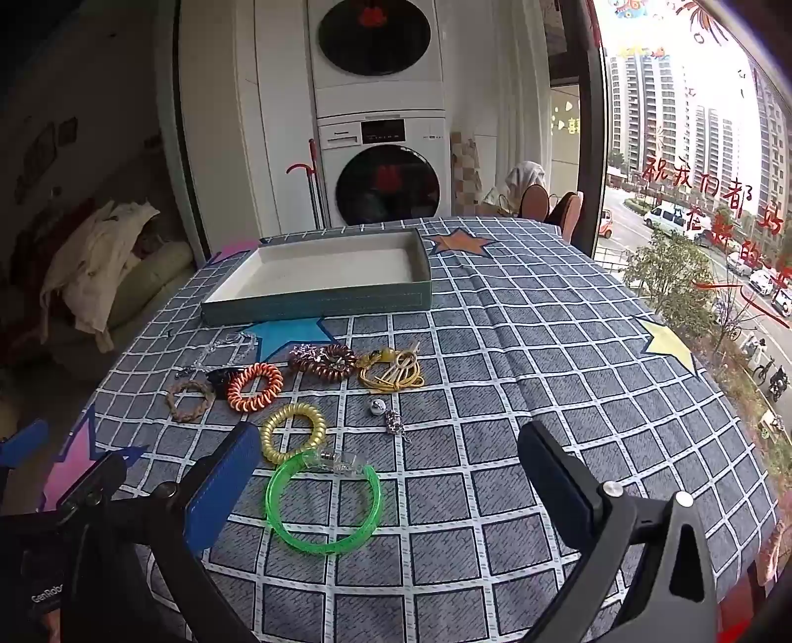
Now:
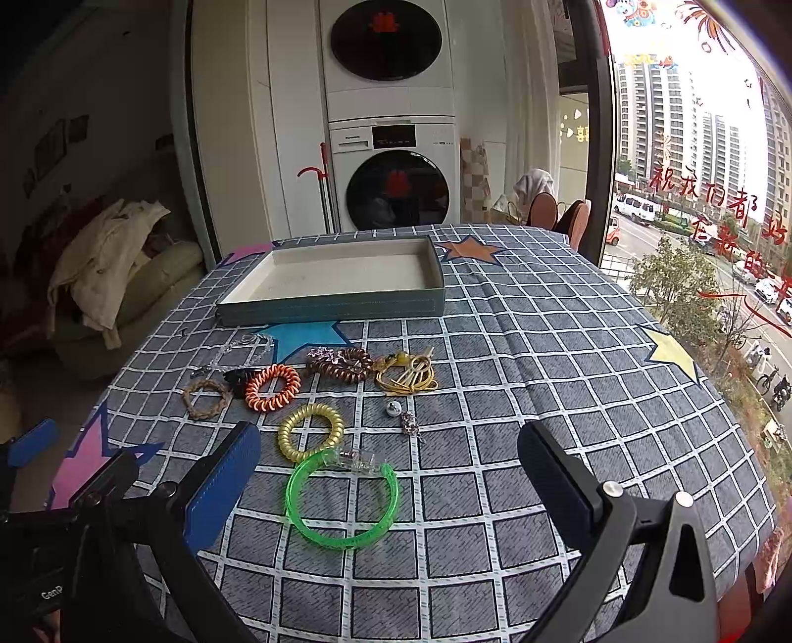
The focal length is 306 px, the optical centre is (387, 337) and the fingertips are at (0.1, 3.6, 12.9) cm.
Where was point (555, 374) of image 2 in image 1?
[547, 368]
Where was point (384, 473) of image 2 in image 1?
[367, 475]
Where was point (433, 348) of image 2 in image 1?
[420, 344]
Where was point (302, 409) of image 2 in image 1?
[284, 409]
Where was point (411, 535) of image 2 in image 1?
[395, 540]
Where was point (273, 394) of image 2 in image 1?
[255, 394]
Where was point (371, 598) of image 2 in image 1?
[355, 606]
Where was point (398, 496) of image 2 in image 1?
[382, 498]
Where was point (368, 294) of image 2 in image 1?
[353, 288]
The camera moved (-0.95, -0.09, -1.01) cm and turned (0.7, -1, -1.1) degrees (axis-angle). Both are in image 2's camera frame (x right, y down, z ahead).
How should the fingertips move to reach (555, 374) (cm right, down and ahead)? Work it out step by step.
In image 1: (547, 368)
Lens distortion: too large to triangulate
Depth ≈ 26.1 cm
Right of the camera ≈ 16.2 cm
Down from the camera ≈ 3.5 cm
From the fingertips = (right, down, depth) - fingertips = (16.2, 3.5, 26.1) - (0.1, 3.6, 12.9) = (16.1, -0.1, 13.2) cm
Would the fingertips close on that exact spot? no
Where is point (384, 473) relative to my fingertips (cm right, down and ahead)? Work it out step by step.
In image 1: (367, 475)
Lens distortion: too large to triangulate
Depth ≈ 18.8 cm
Right of the camera ≈ -0.2 cm
Down from the camera ≈ 9.0 cm
From the fingertips = (right, down, depth) - fingertips = (-0.2, 9.0, 18.8) - (0.1, 3.6, 12.9) = (-0.3, 5.4, 5.9) cm
Would the fingertips close on that exact spot? no
